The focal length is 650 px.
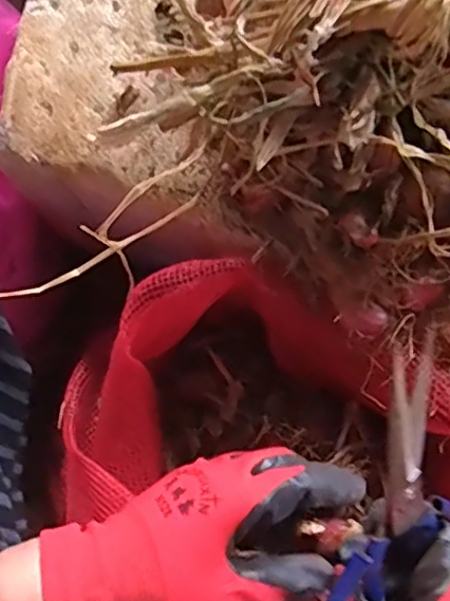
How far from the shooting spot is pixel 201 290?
1.324ft

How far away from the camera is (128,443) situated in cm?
42.6

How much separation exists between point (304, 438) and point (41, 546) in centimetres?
19.5

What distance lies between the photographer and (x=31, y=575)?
306 mm

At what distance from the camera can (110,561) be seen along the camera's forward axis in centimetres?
31.3

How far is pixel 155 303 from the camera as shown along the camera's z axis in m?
0.405

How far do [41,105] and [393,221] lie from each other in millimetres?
242

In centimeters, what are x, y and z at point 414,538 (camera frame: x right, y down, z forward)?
(9.8, 12.3, 32.4)

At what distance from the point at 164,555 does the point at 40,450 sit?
38.0cm

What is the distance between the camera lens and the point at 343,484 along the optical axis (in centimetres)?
34.9

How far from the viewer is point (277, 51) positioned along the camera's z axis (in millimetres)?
315

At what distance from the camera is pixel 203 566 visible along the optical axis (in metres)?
0.313

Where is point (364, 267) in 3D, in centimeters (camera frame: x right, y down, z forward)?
(7.6, -1.6, 35.7)

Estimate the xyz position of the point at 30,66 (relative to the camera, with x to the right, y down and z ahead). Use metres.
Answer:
(-0.128, -0.151, 0.442)

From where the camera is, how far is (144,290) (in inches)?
16.10
